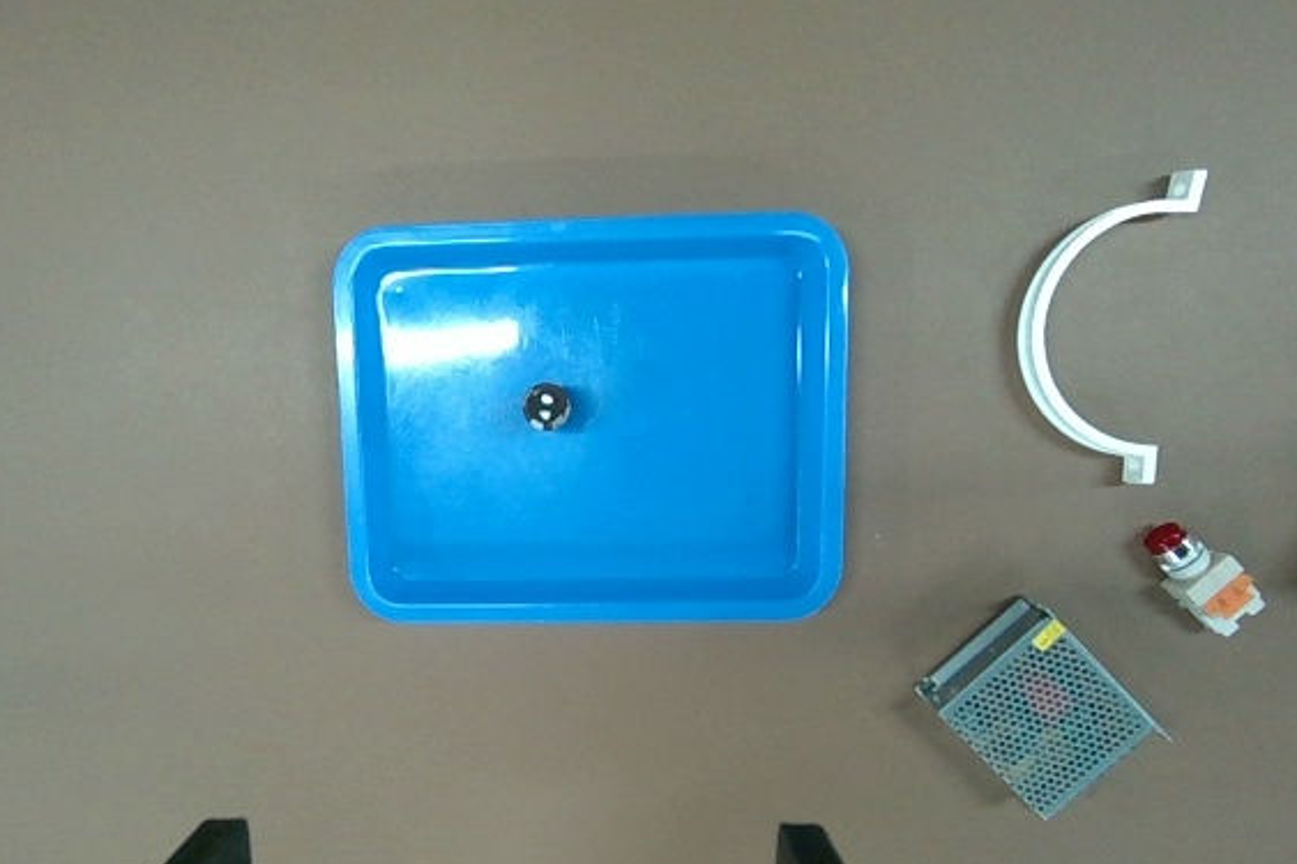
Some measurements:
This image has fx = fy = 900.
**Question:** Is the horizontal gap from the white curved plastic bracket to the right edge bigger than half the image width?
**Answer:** no

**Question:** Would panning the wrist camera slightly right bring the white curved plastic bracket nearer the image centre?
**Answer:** yes

